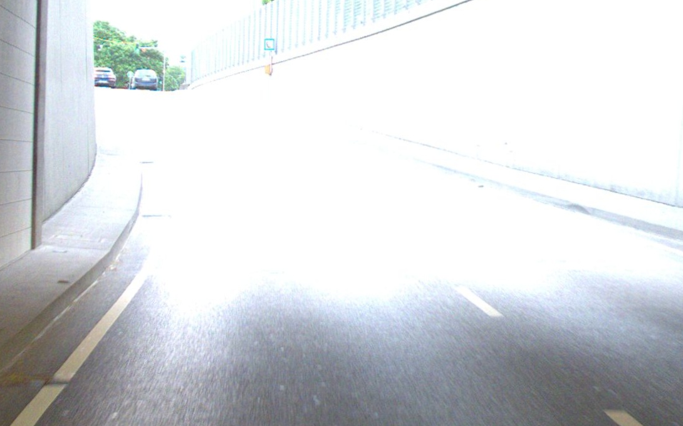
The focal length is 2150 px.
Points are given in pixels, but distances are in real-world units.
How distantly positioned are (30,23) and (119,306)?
141 inches

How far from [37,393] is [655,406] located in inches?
140

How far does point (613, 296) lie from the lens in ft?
63.7

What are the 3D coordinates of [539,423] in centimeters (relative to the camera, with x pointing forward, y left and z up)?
(1120, -103, -109)

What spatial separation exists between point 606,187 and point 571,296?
20.6m

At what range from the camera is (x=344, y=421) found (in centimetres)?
1129

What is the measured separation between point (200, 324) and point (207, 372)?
320cm

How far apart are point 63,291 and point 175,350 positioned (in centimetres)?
330

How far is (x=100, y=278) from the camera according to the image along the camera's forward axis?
19757mm

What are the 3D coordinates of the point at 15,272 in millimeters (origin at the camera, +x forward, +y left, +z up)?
(19560, 2969, -538)

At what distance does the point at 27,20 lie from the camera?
20109 mm

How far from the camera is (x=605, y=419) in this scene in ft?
37.8

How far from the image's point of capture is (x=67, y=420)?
37.3 feet

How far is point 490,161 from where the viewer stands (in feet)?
171

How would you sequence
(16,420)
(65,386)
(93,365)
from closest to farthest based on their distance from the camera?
(16,420) → (65,386) → (93,365)

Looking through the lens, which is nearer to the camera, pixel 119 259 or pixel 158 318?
pixel 158 318

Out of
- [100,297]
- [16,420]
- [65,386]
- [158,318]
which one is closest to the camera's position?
[16,420]

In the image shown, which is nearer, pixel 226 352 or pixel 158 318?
pixel 226 352

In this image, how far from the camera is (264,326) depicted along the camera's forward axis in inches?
662

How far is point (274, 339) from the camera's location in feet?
50.8

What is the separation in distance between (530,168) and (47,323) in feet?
111

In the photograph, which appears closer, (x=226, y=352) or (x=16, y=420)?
(x=16, y=420)

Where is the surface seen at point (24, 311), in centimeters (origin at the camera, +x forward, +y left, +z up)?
(1604, 237, -73)
